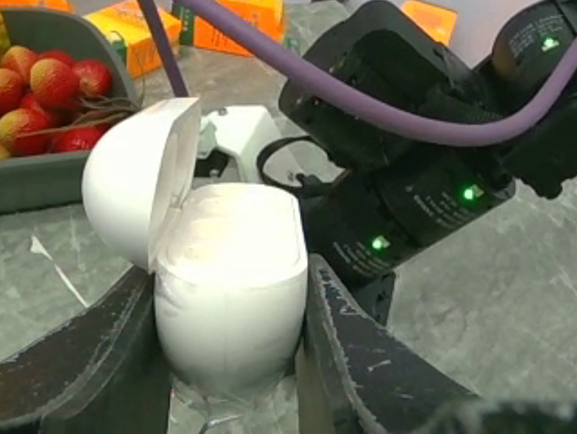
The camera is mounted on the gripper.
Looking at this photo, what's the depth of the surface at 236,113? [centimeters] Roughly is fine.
39
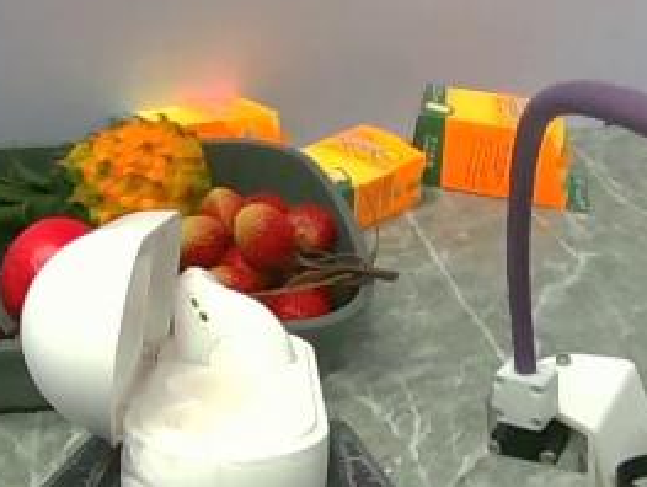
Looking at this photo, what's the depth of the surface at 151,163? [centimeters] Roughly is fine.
66
